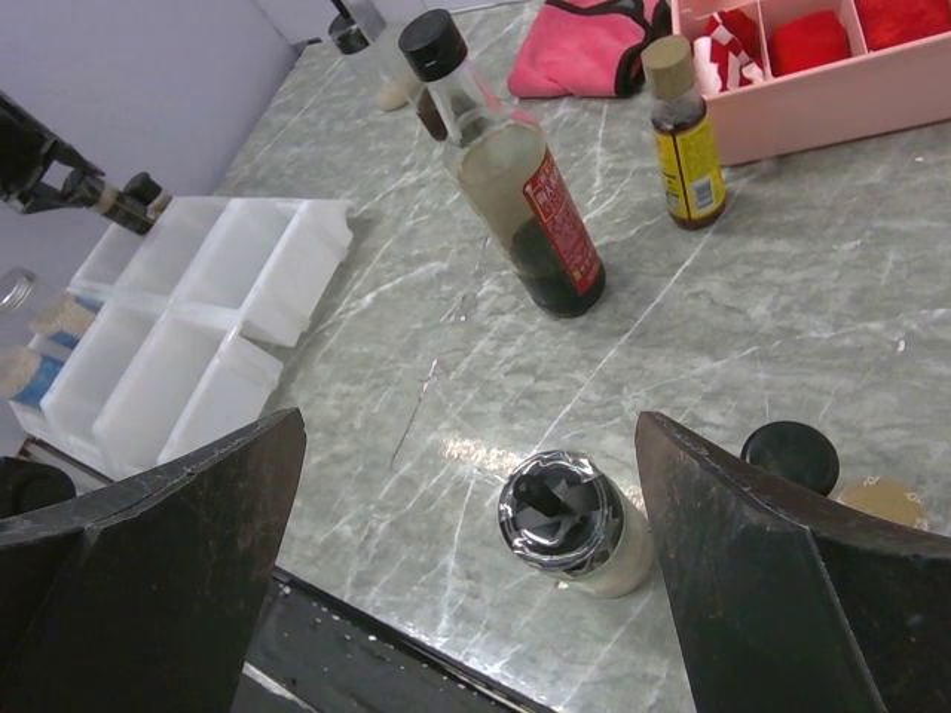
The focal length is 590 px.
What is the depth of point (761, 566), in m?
0.080
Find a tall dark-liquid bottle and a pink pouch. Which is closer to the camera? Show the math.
Tall dark-liquid bottle: pixel (500, 162), depth ≈ 34.7 cm
Pink pouch: pixel (583, 48), depth ≈ 60.5 cm
Depths: 34.7 < 60.5
Closer: tall dark-liquid bottle
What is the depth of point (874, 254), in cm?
40.0
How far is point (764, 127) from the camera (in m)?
0.436
